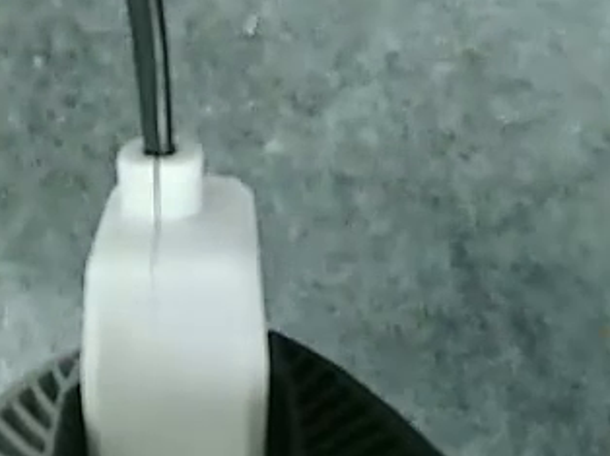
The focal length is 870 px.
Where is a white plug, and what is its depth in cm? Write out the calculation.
Position in the image: (169, 311)
Endpoints: (80, 373), (267, 373)
Apparent size = 267 - 80 = 187 px
Actual size ≈ 2.3 cm
Depth = focal length × actual size / apparent size = 870 × 2.3 / 187 = 10.7 cm
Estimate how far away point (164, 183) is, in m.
0.110
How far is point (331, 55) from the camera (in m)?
0.146
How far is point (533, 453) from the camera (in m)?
0.166
